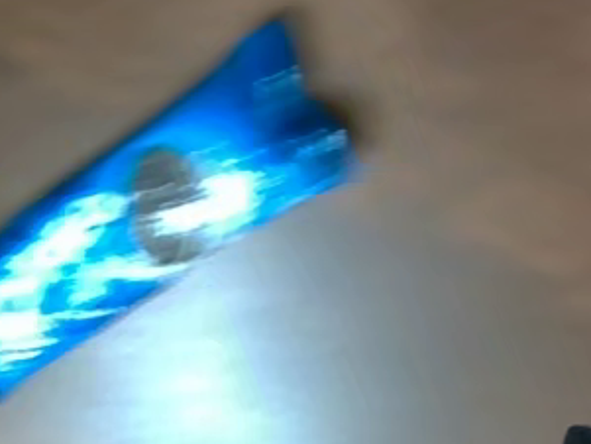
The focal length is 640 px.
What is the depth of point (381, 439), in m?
0.266
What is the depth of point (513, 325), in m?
0.239
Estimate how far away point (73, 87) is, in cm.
25.8
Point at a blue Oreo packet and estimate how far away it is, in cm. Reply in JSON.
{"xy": [242, 150], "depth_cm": 22.5}
